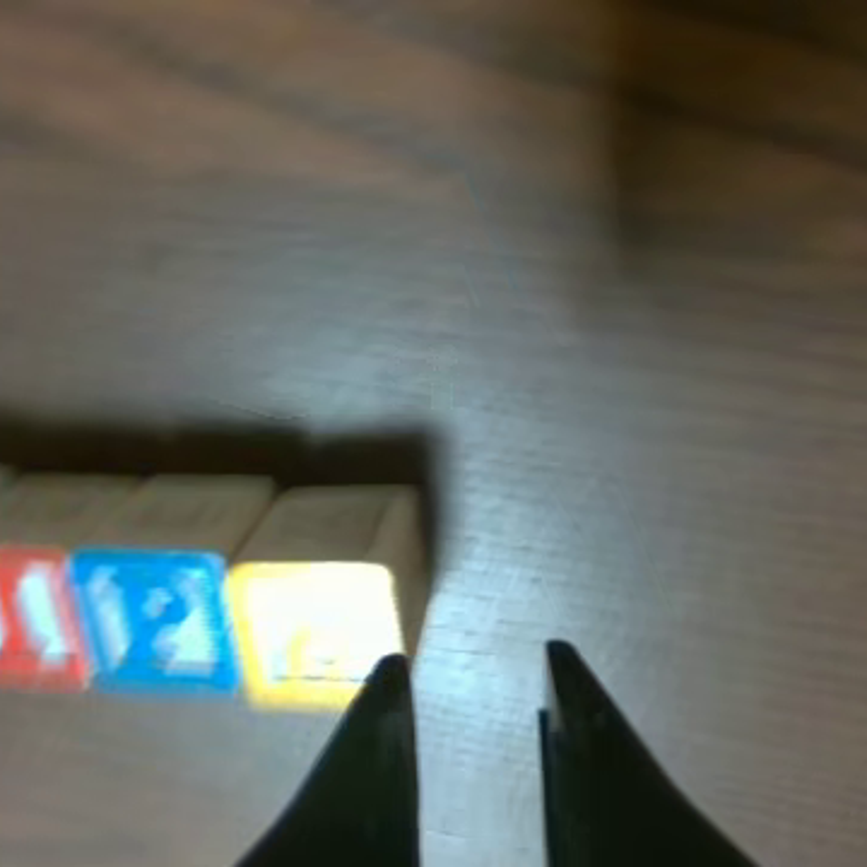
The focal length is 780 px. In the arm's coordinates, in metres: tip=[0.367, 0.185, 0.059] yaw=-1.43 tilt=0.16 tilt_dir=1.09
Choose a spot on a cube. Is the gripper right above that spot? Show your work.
Cube: pixel (328, 581)
Spot straight below the gripper: (501, 493)
Error right in the picture ≈ -0.027 m
Error up in the picture ≈ -0.006 m
Picture right, in the arm's axes = (cos(yaw), sin(yaw)) = (cos(-1.43), sin(-1.43)) = (0.140, -0.990)
Picture up, in the arm's axes = (-sin(yaw), cos(yaw)) = (0.990, 0.140)
Move = error right × picture right + error up × picture up = -0.027 × (0.140, -0.990) + (-0.006) × (0.990, 0.140) = (-0.010, 0.026) m
Target = tip + move = (0.367, 0.185) + (-0.010, 0.026) = (0.357, 0.211) m
Length of the move = √((-0.010)² + 0.026²) = 0.028 m
Lined up (within 0.02 m)? 0.028 ≥ 0.02, so no
